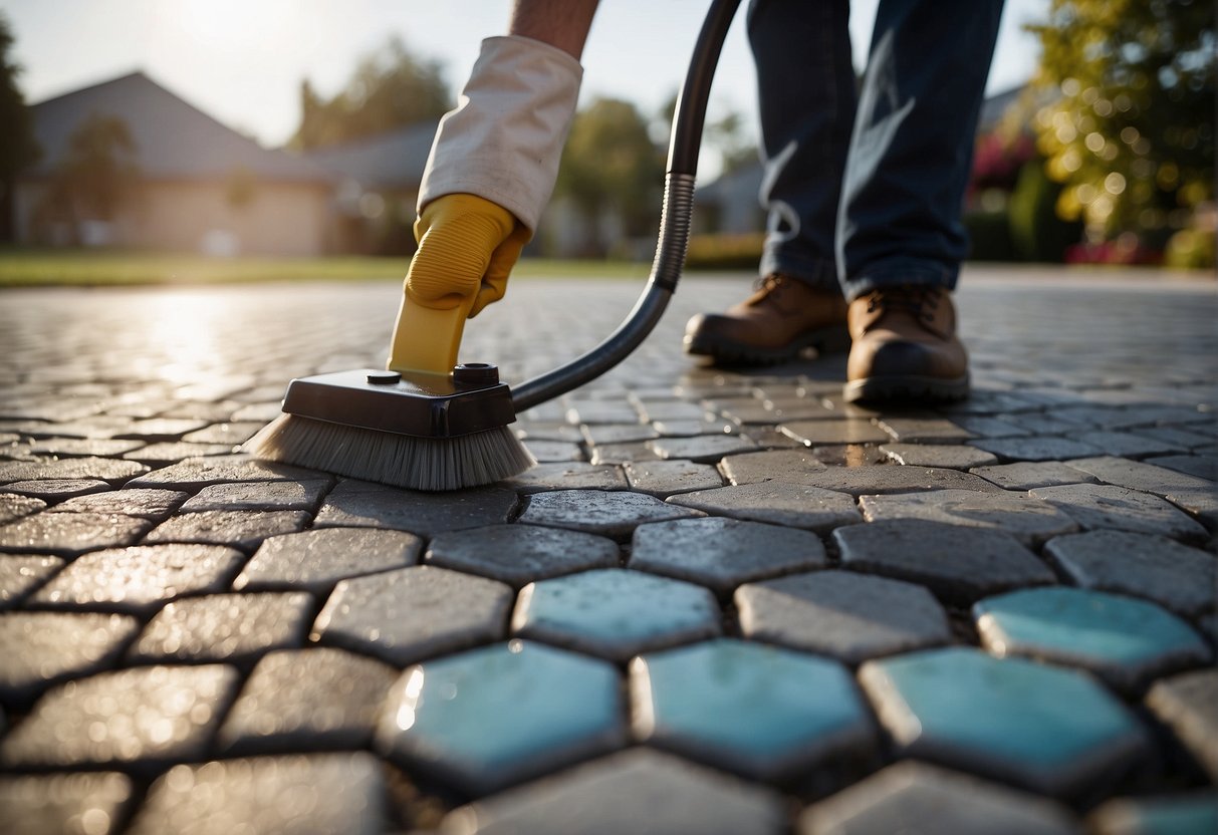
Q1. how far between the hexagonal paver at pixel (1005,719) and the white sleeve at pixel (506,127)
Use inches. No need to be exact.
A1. Around 25 in

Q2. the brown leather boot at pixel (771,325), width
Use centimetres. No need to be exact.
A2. Around 12 cm

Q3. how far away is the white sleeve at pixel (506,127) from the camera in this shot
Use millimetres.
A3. Around 1071 mm

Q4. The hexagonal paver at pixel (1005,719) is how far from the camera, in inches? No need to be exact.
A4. Around 27 in

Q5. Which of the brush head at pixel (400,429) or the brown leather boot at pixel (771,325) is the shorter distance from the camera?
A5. The brush head

